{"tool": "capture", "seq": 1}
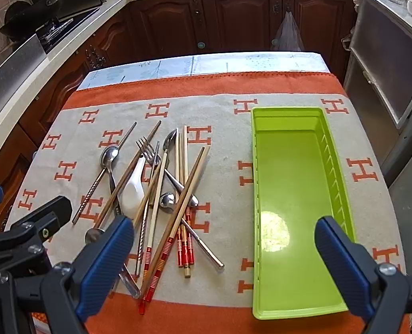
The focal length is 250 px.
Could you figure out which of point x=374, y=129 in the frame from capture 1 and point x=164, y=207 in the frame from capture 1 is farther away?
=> From the camera's viewpoint, the farther of point x=374, y=129 in the frame from capture 1 and point x=164, y=207 in the frame from capture 1 is point x=374, y=129 in the frame from capture 1.
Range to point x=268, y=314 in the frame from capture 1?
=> The range from the camera to point x=268, y=314 in the frame from capture 1 is 21.6 cm.
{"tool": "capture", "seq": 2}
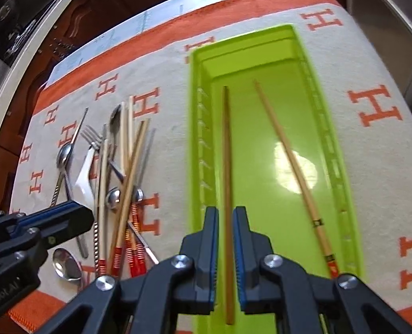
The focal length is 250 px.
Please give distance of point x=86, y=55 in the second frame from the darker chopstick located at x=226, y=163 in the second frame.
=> The distance from point x=86, y=55 in the second frame to the darker chopstick located at x=226, y=163 in the second frame is 47.1 cm.
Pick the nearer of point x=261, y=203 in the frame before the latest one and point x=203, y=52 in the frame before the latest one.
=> From the camera's viewpoint, the closer of point x=261, y=203 in the frame before the latest one and point x=203, y=52 in the frame before the latest one is point x=261, y=203 in the frame before the latest one.
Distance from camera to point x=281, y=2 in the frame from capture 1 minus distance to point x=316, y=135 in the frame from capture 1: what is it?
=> The difference in camera distance, point x=281, y=2 in the frame from capture 1 minus point x=316, y=135 in the frame from capture 1, is 49.5 cm.
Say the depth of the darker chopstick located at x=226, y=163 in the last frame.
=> The darker chopstick located at x=226, y=163 in the last frame appears at a camera distance of 23.1 cm.
